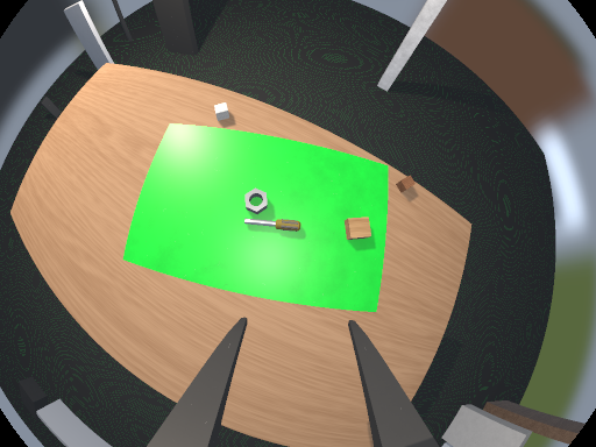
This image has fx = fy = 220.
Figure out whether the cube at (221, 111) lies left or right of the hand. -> left
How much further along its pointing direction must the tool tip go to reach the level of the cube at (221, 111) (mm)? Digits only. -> 351
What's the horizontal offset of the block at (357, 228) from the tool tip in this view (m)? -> right: 0.107
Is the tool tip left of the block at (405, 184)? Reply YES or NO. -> YES
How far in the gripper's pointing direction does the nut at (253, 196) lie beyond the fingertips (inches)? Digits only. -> 11.2
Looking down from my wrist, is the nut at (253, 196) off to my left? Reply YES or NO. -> YES
